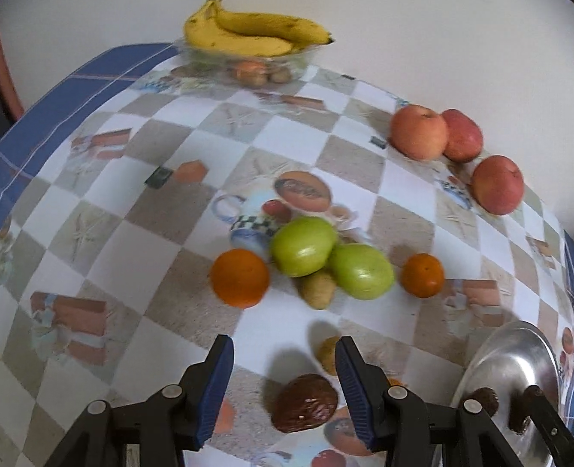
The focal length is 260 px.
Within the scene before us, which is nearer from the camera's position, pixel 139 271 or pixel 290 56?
pixel 139 271

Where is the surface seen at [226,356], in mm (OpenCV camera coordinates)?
(-26, 51, 99)

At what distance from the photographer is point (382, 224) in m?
0.230

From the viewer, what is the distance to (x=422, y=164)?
0.292 metres

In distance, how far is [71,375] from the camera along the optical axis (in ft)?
0.423

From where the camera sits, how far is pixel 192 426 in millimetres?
58

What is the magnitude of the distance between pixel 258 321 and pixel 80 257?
0.165m

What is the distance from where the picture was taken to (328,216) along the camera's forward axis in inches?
8.96

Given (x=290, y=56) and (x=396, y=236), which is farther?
(x=290, y=56)

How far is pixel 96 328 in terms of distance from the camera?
15.2 cm

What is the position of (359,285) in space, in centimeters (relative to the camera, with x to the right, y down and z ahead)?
(4.9, 3.4, 17.1)

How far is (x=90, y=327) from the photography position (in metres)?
0.151

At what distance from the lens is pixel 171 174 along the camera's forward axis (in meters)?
0.229

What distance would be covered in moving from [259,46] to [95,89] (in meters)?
0.290

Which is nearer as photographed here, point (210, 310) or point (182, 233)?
point (210, 310)

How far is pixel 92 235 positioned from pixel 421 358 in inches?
11.88

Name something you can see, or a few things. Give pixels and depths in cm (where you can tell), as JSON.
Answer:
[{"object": "steel bowl", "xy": [513, 365]}, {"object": "dark brown wrinkled fruit", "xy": [304, 404], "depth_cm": 12.9}]

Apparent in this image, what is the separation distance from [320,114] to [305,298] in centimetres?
23.3
